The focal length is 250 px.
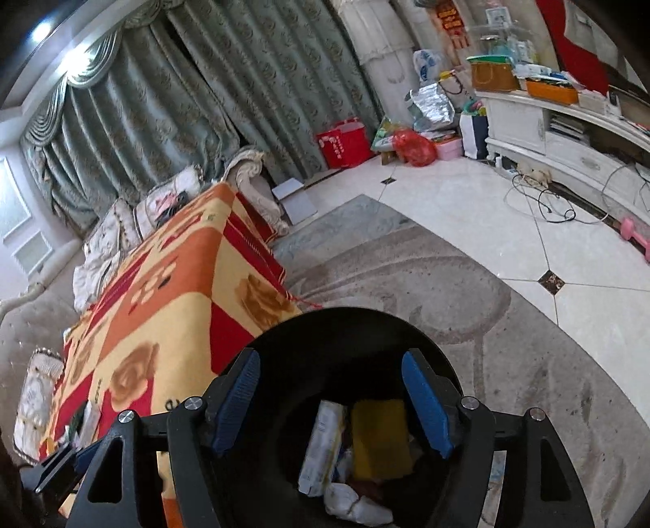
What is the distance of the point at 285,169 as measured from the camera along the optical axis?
189.8 centimetres

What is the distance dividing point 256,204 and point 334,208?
18.13 inches

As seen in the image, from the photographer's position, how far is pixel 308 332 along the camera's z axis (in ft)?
0.720

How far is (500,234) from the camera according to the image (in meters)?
0.794

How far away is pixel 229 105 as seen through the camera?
4.658 ft

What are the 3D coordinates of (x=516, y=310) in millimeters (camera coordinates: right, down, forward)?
(559, 62, 580)

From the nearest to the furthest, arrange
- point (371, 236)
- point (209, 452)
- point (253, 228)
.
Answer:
point (209, 452) < point (253, 228) < point (371, 236)

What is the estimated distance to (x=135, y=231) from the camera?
147.7 cm

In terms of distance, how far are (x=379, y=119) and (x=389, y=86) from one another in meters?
0.379

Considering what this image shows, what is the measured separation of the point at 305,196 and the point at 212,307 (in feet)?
4.061

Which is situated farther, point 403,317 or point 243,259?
point 403,317

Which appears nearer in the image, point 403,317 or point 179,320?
point 179,320

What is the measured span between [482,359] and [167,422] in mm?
681

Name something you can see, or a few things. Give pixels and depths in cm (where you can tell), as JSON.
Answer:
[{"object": "pale grey rug", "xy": [467, 292], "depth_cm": 70.2}, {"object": "round black trash bin", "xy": [358, 325], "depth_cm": 20.8}, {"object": "yellow sponge", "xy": [380, 439]}, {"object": "white medicine box", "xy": [323, 447]}]

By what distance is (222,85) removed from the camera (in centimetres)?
130.7

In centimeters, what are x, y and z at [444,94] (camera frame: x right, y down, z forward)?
(80.9, -133.7, 119.0)

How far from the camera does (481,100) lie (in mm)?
914

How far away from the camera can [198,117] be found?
1.415 meters
